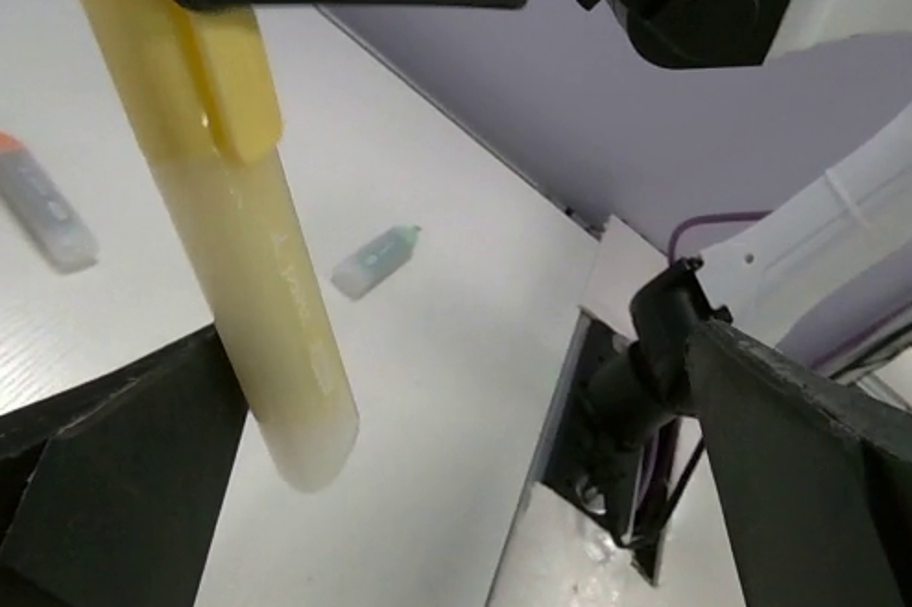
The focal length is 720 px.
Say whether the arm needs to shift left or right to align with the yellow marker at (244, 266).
left

